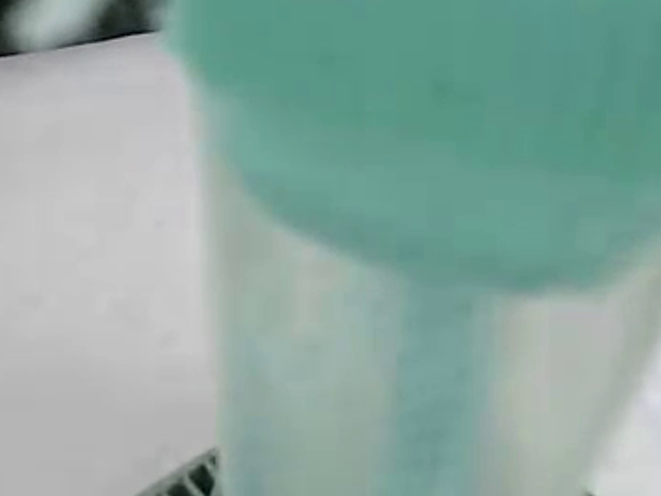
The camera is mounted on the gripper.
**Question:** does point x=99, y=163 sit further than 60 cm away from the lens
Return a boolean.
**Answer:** false

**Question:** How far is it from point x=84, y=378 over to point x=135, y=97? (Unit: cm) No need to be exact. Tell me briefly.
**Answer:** Going straight from point x=84, y=378 to point x=135, y=97 covers 17 cm.

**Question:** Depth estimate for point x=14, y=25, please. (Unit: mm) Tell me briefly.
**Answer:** From where the picture was taken, point x=14, y=25 is about 440 mm away.

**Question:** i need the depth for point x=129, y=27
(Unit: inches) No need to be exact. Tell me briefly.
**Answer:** In camera coordinates, point x=129, y=27 has a depth of 18 in.

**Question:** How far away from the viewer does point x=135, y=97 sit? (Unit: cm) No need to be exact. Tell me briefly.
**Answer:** From the viewpoint of this photo, point x=135, y=97 is 40 cm away.

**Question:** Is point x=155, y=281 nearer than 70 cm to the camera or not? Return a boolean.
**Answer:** true

